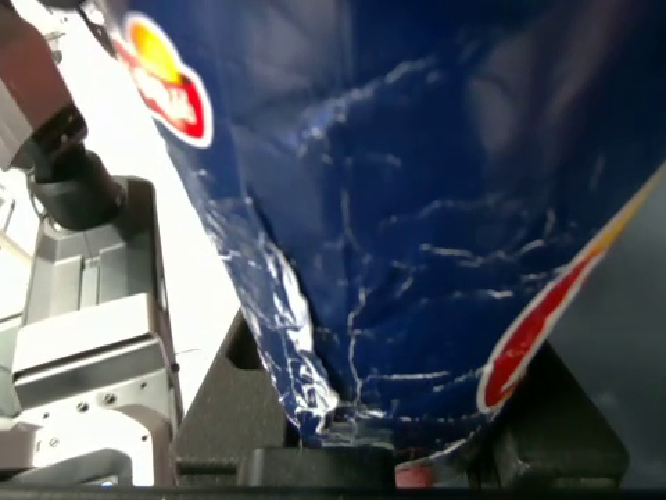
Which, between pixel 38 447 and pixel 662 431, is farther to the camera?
pixel 38 447

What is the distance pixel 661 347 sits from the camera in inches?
9.62

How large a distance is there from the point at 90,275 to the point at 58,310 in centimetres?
4.6

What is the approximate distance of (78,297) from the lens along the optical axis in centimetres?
47.1

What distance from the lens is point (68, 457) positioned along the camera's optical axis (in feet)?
1.249

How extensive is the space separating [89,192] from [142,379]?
213 millimetres

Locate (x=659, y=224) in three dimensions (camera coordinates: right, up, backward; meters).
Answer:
(0.208, 0.016, -0.287)

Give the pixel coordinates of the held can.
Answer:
(447, 209)

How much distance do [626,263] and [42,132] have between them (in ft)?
1.565

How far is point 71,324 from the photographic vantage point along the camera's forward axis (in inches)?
17.64

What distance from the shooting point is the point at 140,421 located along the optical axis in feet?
1.297

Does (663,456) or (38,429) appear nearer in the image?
(663,456)

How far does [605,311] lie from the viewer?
0.871ft

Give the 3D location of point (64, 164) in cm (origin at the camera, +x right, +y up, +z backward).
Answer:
(-27.2, 8.7, -46.0)

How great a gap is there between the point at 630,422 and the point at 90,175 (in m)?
0.516

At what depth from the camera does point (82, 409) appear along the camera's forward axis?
16.45 inches

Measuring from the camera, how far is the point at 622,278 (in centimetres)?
27.3
